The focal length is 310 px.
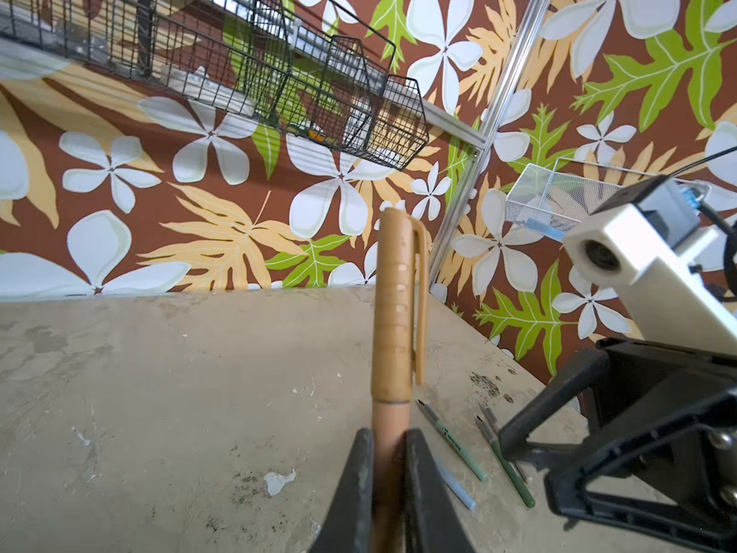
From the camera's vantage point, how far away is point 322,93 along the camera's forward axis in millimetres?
501

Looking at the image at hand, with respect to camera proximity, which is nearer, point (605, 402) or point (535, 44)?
point (605, 402)

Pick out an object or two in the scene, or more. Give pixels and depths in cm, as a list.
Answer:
- brown cap (395, 307): 9.3 cm

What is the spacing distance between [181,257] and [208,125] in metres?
0.198

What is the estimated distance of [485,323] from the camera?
0.799 m

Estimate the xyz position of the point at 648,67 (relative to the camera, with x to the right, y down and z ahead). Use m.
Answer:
(0.512, -0.356, 0.528)

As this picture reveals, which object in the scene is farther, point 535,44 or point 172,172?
point 535,44

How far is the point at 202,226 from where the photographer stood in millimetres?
513

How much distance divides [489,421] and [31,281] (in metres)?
0.650

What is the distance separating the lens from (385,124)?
0.582 m

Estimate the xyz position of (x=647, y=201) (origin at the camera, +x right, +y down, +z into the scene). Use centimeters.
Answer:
(12.9, -3.2, 13.4)

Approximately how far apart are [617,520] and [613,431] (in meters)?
0.031

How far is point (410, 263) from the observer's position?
0.317 ft

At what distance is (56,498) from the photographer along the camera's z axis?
0.250 meters

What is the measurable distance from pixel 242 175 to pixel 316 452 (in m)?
0.398

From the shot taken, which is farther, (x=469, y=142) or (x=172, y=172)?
(x=469, y=142)

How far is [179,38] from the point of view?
0.392m

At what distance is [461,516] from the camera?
0.326 metres
